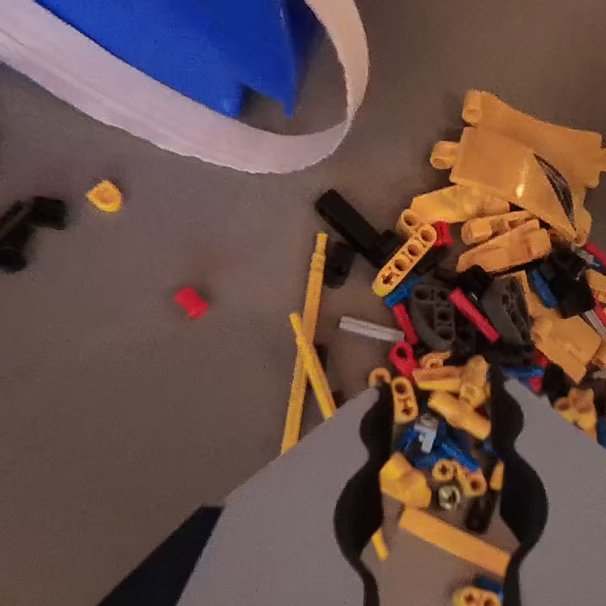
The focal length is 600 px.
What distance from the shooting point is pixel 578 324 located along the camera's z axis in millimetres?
226

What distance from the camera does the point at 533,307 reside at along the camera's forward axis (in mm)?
225

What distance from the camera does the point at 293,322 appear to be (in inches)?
8.23

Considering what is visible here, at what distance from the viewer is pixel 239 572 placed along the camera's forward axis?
0.08 meters

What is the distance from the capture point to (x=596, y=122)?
0.27 metres

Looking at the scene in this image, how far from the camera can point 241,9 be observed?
7.16 inches

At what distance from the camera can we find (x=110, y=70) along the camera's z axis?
0.763 feet

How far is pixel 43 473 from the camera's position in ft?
0.64
